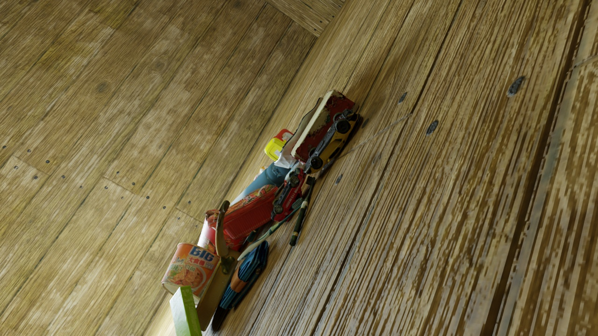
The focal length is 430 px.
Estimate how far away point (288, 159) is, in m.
1.143
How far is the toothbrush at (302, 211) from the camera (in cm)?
79.6
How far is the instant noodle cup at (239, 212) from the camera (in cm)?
104.8
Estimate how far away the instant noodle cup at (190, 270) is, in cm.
111.5
